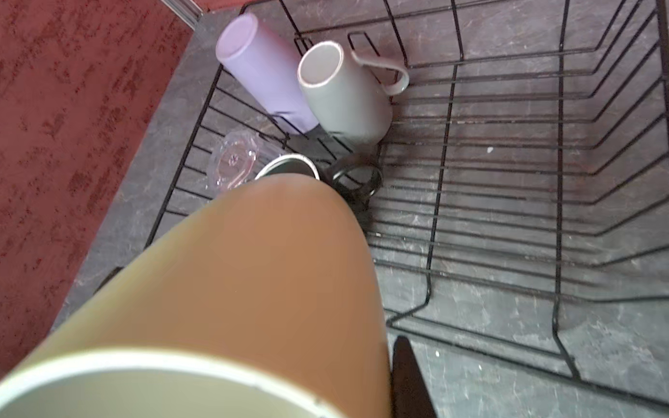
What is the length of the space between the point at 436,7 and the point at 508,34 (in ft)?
0.369

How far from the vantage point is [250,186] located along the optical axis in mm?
107

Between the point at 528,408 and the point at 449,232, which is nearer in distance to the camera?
the point at 528,408

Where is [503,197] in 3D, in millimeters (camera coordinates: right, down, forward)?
(173, -11, 313)

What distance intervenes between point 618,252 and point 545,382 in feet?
0.391

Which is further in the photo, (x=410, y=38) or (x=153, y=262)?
(x=410, y=38)

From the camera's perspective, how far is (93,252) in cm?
64.1

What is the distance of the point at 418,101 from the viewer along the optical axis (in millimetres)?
392

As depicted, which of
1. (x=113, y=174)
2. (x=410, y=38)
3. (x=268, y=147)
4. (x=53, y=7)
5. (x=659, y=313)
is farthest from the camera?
(x=113, y=174)

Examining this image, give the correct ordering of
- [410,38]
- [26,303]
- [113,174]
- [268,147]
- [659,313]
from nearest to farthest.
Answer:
[659,313] → [268,147] → [410,38] → [26,303] → [113,174]

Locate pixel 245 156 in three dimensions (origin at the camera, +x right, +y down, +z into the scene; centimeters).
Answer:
(-9.0, -5.2, 34.6)

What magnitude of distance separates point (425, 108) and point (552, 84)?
0.141 metres

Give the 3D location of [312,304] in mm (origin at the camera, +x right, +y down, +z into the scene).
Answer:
(-4, 18, 68)

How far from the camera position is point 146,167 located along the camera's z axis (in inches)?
25.38

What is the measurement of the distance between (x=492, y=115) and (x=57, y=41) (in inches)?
28.97

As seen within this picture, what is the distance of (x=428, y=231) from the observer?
344mm

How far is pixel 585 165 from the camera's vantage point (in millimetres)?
283

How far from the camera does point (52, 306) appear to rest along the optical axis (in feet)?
2.235

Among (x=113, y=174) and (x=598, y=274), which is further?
(x=113, y=174)

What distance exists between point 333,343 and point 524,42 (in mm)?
415

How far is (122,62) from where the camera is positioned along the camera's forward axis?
2.272 ft

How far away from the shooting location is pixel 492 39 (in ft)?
1.200

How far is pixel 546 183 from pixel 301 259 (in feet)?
1.014
